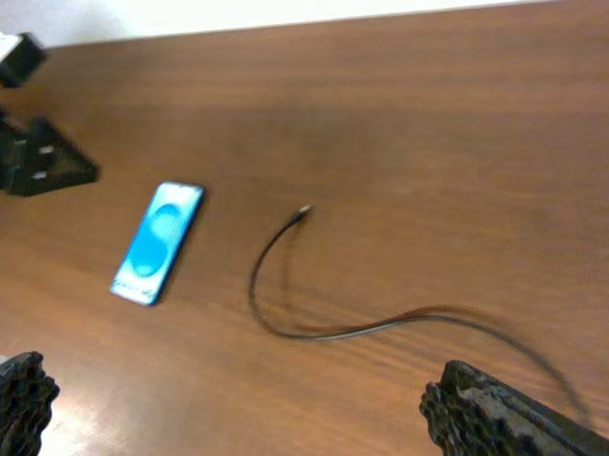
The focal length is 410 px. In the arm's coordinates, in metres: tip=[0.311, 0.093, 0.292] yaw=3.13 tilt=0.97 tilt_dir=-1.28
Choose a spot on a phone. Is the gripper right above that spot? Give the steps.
Phone: pixel (145, 267)
Where the gripper would land: (387, 421)
Offset right in the picture ≈ -0.260 m
Offset up in the picture ≈ 0.172 m
Picture right, in the arm's axes = (cos(yaw), sin(yaw)) = (cos(3.13), sin(3.13)) = (-1.000, 0.012)
Picture up, in the arm's axes = (-sin(yaw), cos(yaw)) = (-0.012, -1.000)
Move = offset right * picture right + offset up * picture up = -0.260 * (-1.000, 0.012) + 0.172 * (-0.012, -1.000) = (0.258, -0.175) m
Goal = tip + move = (0.311, 0.093) + (0.258, -0.175) = (0.569, -0.082) m
Distance to move = sqrt(0.258^2 + (-0.175)^2) = 0.312 m
Lined up (within 0.02 m)? 0.312 >= 0.02, so no
